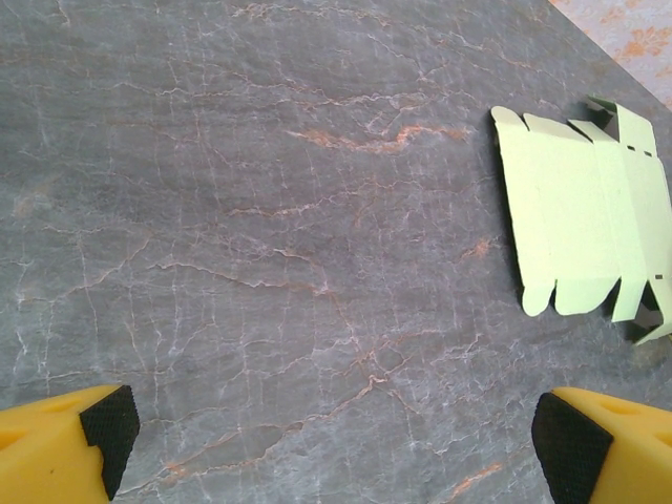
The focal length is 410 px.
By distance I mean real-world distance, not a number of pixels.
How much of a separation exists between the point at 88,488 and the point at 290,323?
0.167 meters

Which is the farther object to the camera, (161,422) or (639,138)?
(639,138)

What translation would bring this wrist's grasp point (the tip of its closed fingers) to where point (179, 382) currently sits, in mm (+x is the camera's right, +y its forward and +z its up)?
(-77, 112, -30)

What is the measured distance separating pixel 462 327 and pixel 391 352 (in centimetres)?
7.2

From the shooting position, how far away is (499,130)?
0.368m

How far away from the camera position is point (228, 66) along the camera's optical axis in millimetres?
252

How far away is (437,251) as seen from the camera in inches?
12.43

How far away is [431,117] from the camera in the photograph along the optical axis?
340 millimetres

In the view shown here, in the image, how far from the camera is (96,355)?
18.9cm

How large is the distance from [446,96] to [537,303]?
19.9 cm

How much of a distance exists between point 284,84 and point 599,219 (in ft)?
1.116

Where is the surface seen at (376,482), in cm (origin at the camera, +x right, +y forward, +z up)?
(2.8, 25.3, -14.1)

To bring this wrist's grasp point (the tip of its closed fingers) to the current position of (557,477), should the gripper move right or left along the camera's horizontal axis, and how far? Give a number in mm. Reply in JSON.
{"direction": "right", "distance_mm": 46}

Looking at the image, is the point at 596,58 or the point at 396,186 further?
the point at 596,58

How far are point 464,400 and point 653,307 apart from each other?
275 millimetres

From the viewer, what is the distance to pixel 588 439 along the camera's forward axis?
7.5 cm

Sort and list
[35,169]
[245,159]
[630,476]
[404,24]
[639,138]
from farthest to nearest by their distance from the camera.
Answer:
[639,138], [404,24], [245,159], [35,169], [630,476]

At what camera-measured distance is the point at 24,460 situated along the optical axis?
0.061 metres

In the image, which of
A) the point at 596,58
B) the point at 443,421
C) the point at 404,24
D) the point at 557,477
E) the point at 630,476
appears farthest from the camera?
the point at 596,58

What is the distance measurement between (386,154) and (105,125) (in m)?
0.185

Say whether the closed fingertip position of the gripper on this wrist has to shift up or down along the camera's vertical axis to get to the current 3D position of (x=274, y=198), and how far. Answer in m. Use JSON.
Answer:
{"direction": "up", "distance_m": 0.068}

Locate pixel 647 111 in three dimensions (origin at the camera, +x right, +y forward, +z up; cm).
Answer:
(45.5, 58.8, 20.3)

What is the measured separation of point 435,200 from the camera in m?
0.325

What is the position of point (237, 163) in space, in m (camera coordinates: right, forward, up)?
(-0.055, 0.244, 0.053)

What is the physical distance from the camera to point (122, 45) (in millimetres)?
221

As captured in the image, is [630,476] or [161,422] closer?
[630,476]

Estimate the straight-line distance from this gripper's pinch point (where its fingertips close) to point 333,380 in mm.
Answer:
163
